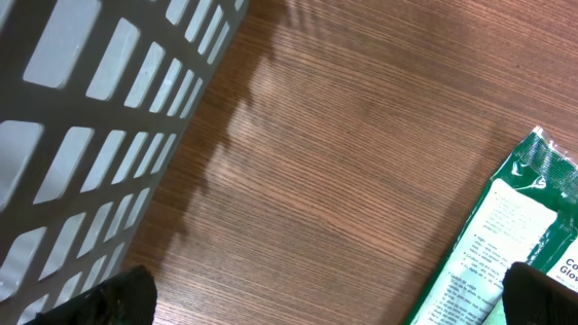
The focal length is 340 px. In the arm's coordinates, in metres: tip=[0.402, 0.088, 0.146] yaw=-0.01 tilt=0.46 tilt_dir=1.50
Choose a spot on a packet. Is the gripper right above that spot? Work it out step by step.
Packet: pixel (551, 220)
Going straight down, the gripper lands at: (323, 211)
Gap right in the image ~ 0.168 m
Gap up in the image ~ -0.004 m
Image right, in the arm's axes = (cos(yaw), sin(yaw)) = (cos(-0.01), sin(-0.01)) = (1.000, -0.010)
Image up, in the arm's axes = (-sin(yaw), cos(yaw)) = (0.010, 1.000)
Move = gap right * image right + gap up * image up = 0.168 * (1.000, -0.010) + (-0.004) * (0.010, 1.000) = (0.168, -0.006) m
Target = tip + move = (0.402, 0.088) + (0.168, -0.006) = (0.570, 0.082) m
Length of the move = sqrt(0.168**2 + (-0.006)**2) = 0.168 m
Lined up (within 0.02 m)? 0.168 >= 0.02, so no
